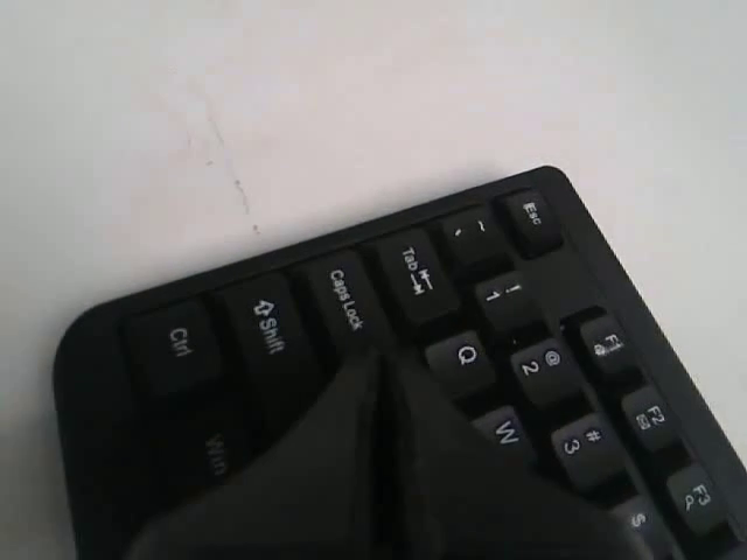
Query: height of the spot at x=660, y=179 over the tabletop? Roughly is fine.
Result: It's 0 inches up.
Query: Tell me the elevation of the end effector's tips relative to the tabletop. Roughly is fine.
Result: I'd estimate 1 inch.
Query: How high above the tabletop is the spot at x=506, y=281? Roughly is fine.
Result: Its height is 1 inch.
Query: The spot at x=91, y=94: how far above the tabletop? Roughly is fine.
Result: It's 0 inches up.
